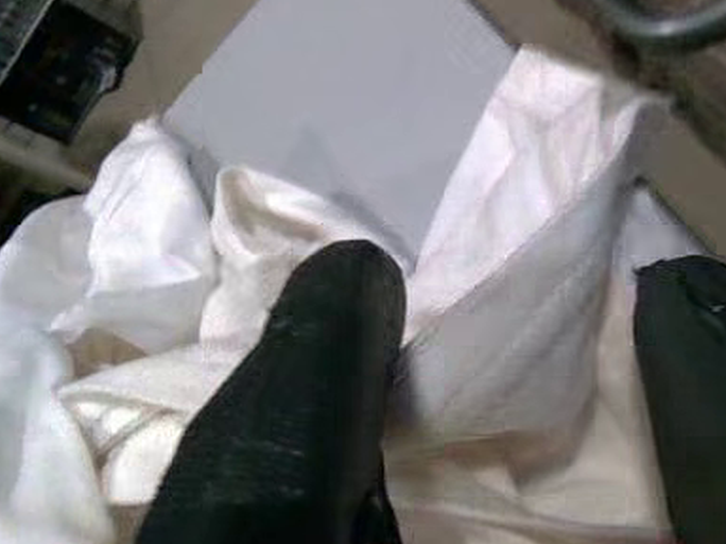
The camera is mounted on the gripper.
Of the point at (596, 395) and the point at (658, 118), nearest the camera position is the point at (596, 395).
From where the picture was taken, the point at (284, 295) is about three inches away.
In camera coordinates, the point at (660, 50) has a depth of nineteen inches.
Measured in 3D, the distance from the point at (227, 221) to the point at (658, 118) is six inches.
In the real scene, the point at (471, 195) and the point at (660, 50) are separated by fifteen inches, point to point.
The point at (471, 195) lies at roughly seven inches from the camera.
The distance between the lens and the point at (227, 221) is nine inches.
